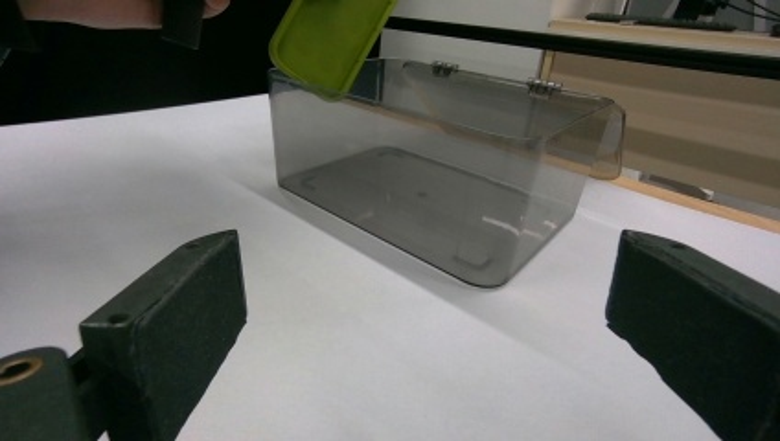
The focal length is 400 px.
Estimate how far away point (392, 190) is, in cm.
26.5
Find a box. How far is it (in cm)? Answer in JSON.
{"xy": [447, 157], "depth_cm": 22.9}
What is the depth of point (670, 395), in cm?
18.6
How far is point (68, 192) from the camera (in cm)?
32.5
